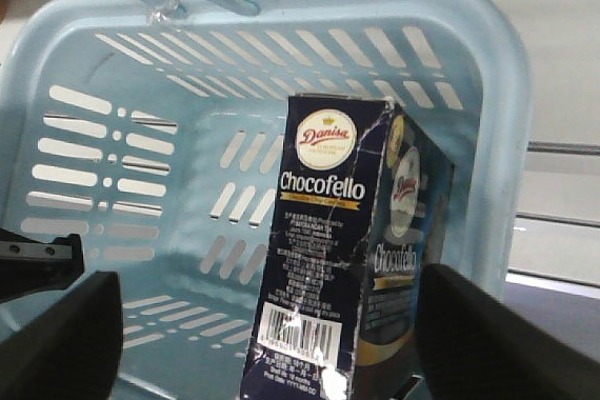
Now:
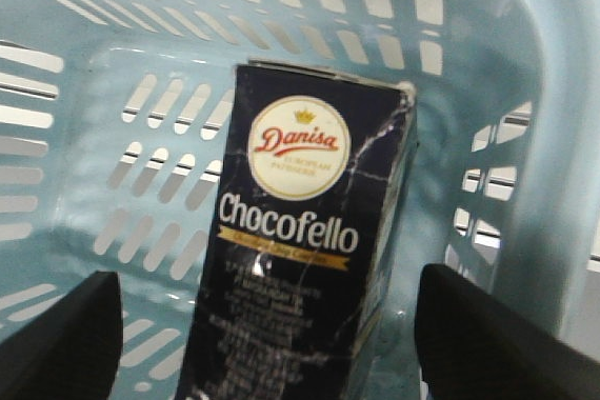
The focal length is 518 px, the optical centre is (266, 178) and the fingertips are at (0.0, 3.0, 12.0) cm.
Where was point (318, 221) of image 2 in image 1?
[338, 180]
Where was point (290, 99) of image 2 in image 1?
[319, 112]
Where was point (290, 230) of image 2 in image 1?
[321, 187]
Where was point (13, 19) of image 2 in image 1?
[144, 96]
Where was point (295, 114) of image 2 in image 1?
[323, 120]
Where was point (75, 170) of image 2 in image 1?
[185, 207]
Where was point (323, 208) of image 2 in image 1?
[341, 173]
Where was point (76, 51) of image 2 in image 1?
[187, 117]
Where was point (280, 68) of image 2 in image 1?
[314, 96]
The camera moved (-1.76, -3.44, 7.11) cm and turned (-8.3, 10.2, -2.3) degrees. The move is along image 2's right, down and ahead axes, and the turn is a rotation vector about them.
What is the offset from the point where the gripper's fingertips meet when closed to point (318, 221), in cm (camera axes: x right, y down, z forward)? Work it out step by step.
Same point in image 1: (338, 180)
Lens distortion: small
With the camera's turn undone = (338, 180) rotated by (8.3, -10.2, 2.3) degrees = (247, 106)
Disparity in y = 106 − 221 = -115 px
Pixels from centre = 106 − 178 = -72 px
Depth = (focal length × move down − pixels from centre × move ahead) / disparity = (518 × (-3.44) − (-72) × 7.11) / (-115) = (-1781.92 − (-511.92)) / (-115) = -1270 / (-115) = 11.0 cm
Right of the camera = (x − centre x) × depth / focal length = (318 − 266) × 11.0 / 518 = 1.1 cm
Down from the camera = (y − centre y) × depth / focal length = (221 − 178) × 11.0 / 518 = 0.9 cm
Offset = (right, down, depth) − fingertips = (1.1, 0.9, 11.0) − (0.0, 3.0, 12.0) = (1.1, -2.1, -1.0) cm
Is that point where the fingertips would close? no
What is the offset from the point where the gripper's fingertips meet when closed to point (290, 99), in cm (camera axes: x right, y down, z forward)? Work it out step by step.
Same point in image 1: (319, 112)
Lens distortion: small
With the camera's turn undone = (319, 112) rotated by (8.3, -10.2, 2.3) degrees = (231, 34)
Disparity in y = 34 − 99 = -65 px
Pixels from centre = 34 − 178 = -144 px
Depth = (focal length × move down − pixels from centre × move ahead) / disparity = (518 × (-3.44) − (-144) × 7.11) / (-65) = (-1781.92 − (-1023.84)) / (-65) = -758.08 / (-65) = 11.7 cm
Right of the camera = (x − centre x) × depth / focal length = (290 − 266) × 11.7 / 518 = 0.5 cm
Down from the camera = (y − centre y) × depth / focal length = (99 − 178) × 11.7 / 518 = -1.8 cm
Offset = (right, down, depth) − fingertips = (0.5, -1.8, 11.7) − (0.0, 3.0, 12.0) = (0.5, -4.8, -0.3) cm
Is that point where the fingertips would close? no
